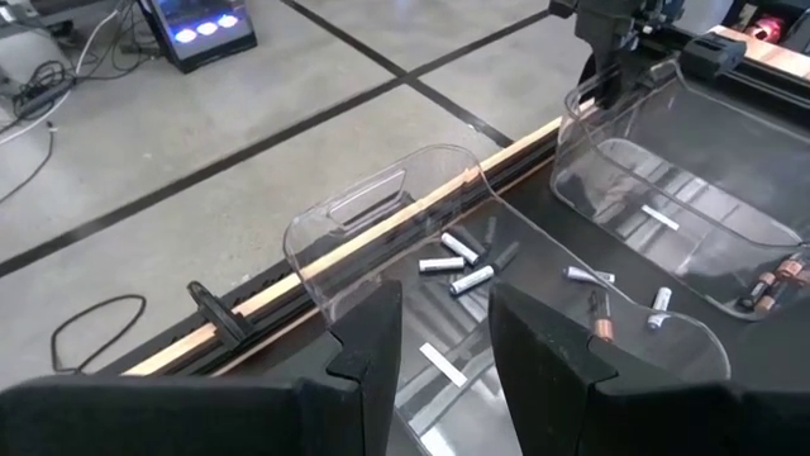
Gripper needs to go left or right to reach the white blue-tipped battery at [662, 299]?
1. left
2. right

2.

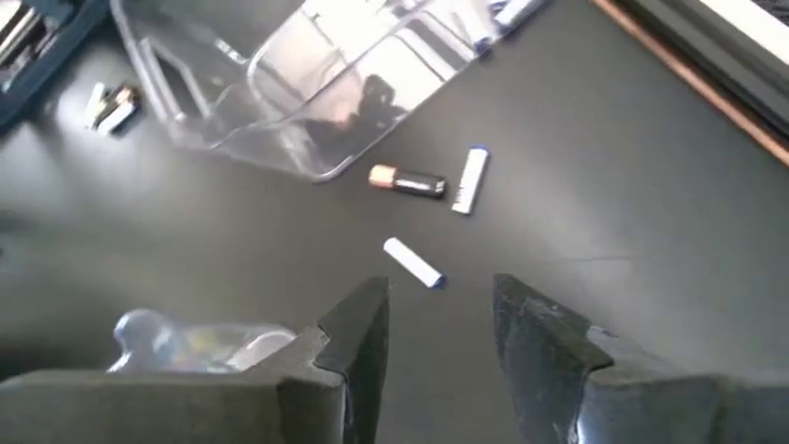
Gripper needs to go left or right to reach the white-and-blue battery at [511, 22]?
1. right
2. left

1.

